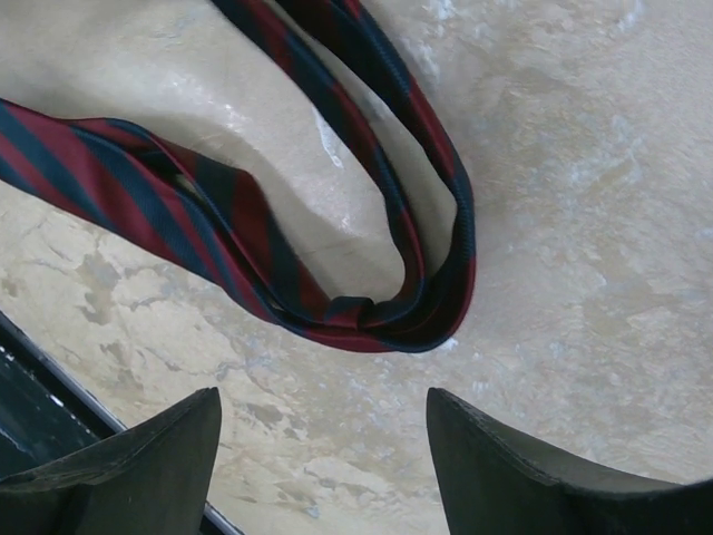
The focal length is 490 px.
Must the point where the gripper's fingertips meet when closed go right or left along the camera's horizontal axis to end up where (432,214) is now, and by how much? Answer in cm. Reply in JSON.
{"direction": "right", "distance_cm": 4.4}

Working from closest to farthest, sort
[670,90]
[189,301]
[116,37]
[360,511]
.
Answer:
[670,90] < [116,37] < [189,301] < [360,511]

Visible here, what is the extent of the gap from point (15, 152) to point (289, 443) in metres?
0.215

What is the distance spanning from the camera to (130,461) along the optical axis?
0.081 m

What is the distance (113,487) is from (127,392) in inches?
10.17

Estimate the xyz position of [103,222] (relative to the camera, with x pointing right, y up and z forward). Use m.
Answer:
(-0.133, 0.024, 0.245)

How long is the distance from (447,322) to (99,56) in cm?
20.8

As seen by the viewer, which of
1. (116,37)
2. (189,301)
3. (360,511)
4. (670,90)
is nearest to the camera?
(670,90)

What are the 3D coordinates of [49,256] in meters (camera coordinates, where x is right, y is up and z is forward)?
(-0.184, 0.006, 0.277)

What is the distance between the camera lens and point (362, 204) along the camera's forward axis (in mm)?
222

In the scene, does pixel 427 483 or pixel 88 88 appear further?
pixel 427 483

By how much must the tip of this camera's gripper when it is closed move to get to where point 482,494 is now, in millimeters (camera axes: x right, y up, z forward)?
(36, -8, -47)

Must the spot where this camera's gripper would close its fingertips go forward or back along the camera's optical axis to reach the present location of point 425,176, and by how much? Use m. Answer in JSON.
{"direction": "forward", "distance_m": 0.066}

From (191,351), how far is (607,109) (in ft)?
0.781

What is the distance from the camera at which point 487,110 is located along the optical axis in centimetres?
19.6

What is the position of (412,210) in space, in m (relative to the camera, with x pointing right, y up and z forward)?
(0.025, 0.025, 0.217)

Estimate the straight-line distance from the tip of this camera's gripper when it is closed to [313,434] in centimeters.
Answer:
14.6

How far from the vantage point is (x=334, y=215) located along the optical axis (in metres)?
0.227

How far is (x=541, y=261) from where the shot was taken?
0.213 metres

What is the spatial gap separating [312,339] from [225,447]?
115mm

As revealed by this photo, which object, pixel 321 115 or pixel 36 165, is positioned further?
pixel 36 165

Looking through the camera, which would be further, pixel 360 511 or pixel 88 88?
pixel 360 511

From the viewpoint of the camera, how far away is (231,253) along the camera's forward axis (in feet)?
0.737

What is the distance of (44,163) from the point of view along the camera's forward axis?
0.230 metres

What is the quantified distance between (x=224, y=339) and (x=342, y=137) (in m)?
0.131

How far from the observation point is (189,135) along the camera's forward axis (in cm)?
22.9

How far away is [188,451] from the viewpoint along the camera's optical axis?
11.4 cm
